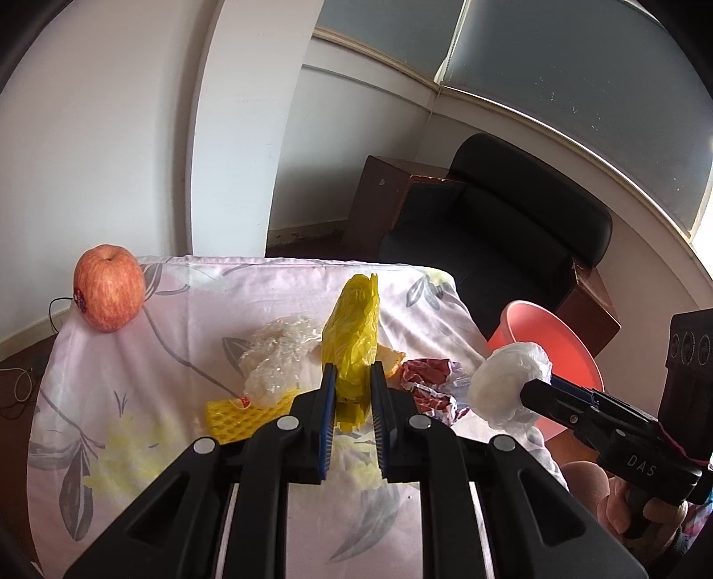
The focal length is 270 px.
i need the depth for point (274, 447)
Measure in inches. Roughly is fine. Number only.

3

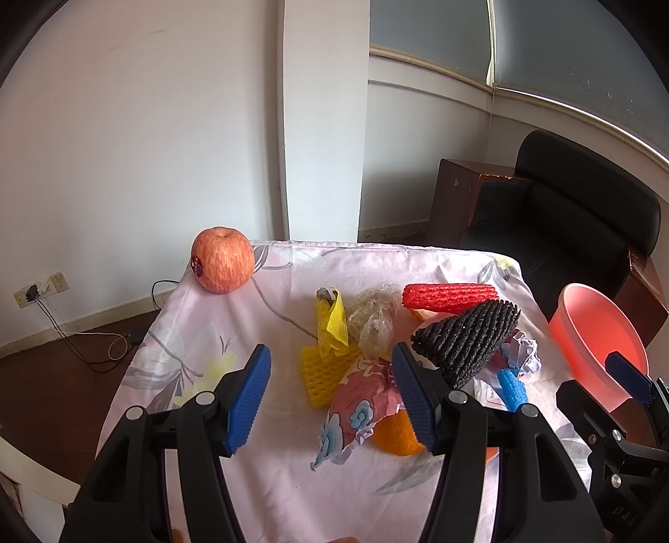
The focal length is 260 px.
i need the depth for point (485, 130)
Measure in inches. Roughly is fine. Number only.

46

